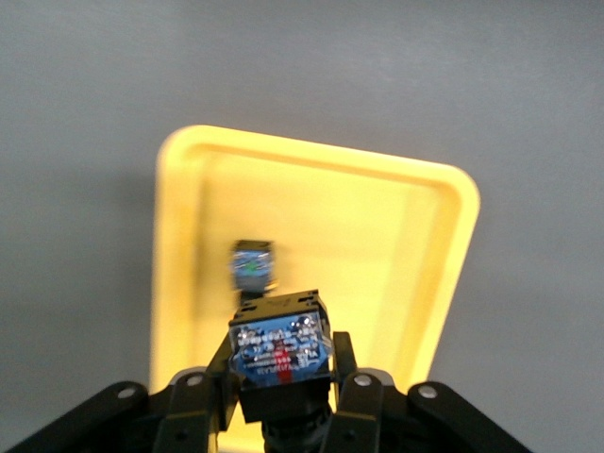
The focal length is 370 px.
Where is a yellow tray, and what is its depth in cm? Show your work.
Pixel: (370, 228)
Edges: (153, 257), (460, 269)
Size in the image = sqrt((460 - 153)^2 + (269 - 257)^2) = 307 px
Actual size: about 27.3 cm
Distance from the camera = focal length * actual size / size in the image = 370 * 27.3 / 307 = 32.9 cm
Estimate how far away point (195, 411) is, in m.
0.100
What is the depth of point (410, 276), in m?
0.354
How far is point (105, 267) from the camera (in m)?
0.362
